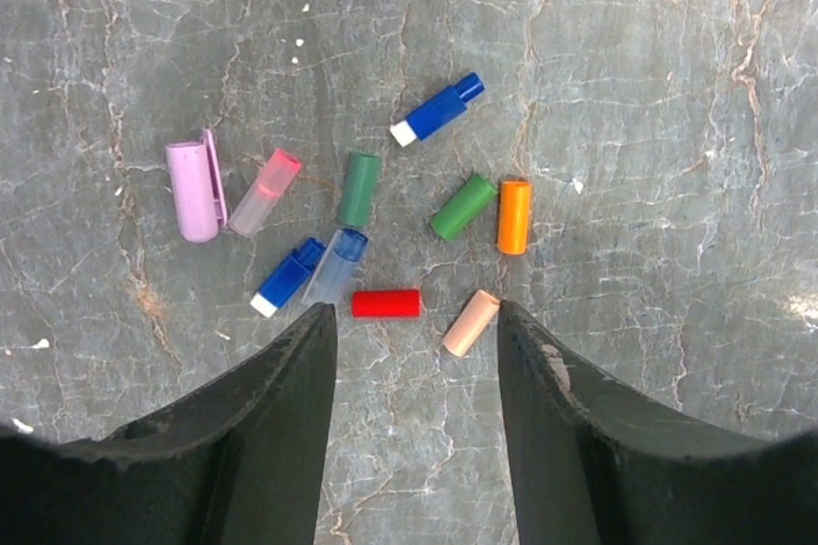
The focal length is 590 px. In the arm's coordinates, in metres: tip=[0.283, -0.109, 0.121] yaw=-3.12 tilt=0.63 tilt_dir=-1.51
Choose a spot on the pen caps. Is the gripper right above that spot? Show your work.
Pen caps: at (358, 190)
Spot straight below the gripper: (424, 219)
Gap right in the picture ≈ -0.028 m
Gap up in the picture ≈ 0.015 m
Picture right, in the arm's axes = (cos(yaw), sin(yaw)) = (cos(-3.12), sin(-3.12)) = (-1.000, -0.022)
Picture up, in the arm's axes = (-sin(yaw), cos(yaw)) = (0.022, -1.000)
Move = gap right × picture right + gap up × picture up = -0.028 × (-1.000, -0.022) + 0.015 × (0.022, -1.000) = (0.028, -0.014) m
Target = tip + move = (0.283, -0.109) + (0.028, -0.014) = (0.311, -0.123) m
Length of the move = √(0.028² + (-0.014)²) = 0.031 m
Lined up (within 0.02 m)? 0.031 ≥ 0.02, so no
